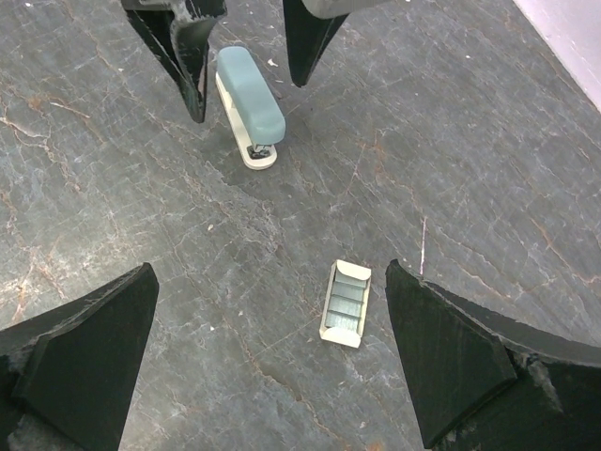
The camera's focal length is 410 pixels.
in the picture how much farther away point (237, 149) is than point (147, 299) 22.0 centimeters
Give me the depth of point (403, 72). 43.9 centimeters
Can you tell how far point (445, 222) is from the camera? 38.6 centimeters
